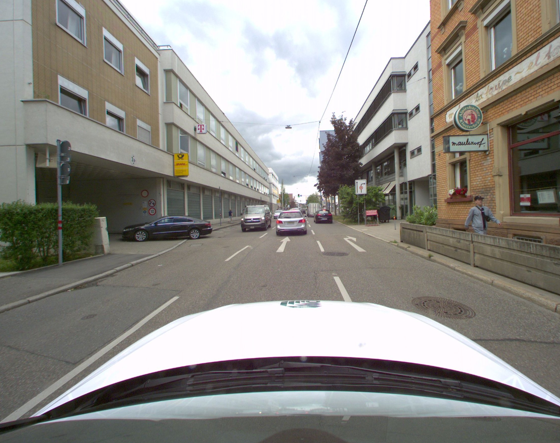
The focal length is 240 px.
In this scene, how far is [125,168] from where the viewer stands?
48.3ft

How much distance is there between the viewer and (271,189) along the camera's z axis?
7983 centimetres

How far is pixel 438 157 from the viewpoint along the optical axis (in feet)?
31.4

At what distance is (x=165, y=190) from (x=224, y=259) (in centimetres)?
1329

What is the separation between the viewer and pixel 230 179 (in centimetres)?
3324

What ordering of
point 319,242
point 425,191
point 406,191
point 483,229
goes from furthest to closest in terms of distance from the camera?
point 406,191, point 425,191, point 319,242, point 483,229

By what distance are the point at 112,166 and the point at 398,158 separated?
22.4 metres

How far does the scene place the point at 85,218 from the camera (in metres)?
8.83

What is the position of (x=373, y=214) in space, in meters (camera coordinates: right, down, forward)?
(7.30, -0.53, 18.40)

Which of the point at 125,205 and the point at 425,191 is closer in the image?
the point at 125,205

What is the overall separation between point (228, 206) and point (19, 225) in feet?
90.8

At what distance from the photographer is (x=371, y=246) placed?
958 centimetres

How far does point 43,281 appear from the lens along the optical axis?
632 cm

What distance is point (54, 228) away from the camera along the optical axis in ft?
25.4

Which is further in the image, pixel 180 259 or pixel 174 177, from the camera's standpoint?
pixel 174 177

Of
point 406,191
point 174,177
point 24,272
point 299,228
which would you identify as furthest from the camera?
point 406,191

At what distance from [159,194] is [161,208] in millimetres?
1041

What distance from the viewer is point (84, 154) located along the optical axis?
11023 millimetres

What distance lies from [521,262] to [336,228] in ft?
44.7

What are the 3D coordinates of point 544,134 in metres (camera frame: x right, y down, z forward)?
(6.48, -2.08, 5.42)

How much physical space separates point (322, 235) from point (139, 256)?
8.48 m

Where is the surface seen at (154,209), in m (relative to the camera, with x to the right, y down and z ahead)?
(-9.04, -0.89, 18.49)

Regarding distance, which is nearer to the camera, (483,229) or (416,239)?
(483,229)
